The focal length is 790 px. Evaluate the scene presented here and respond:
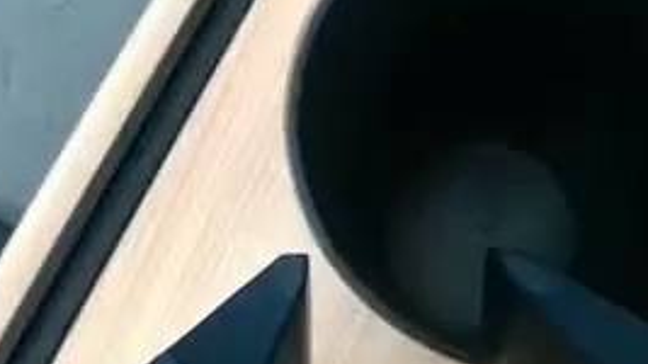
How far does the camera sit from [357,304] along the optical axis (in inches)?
9.81

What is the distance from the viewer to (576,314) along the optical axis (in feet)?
0.28

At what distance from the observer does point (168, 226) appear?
0.26 meters

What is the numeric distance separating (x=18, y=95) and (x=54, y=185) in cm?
96.5

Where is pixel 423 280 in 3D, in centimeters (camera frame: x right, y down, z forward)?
(2.5, 2.5, 20.1)

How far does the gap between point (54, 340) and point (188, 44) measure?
0.12 meters

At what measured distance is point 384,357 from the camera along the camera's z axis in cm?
24.3

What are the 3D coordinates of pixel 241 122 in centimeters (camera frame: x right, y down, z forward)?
(-2.8, -2.0, 26.4)

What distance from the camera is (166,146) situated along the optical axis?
29.1 centimetres

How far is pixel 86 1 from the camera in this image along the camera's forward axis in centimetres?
119.6

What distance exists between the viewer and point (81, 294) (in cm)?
27.8

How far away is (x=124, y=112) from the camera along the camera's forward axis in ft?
0.98

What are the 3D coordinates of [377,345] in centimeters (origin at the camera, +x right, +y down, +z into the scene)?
(1.6, 5.0, 24.4)

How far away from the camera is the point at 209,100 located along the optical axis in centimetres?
26.5

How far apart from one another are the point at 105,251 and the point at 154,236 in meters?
0.03
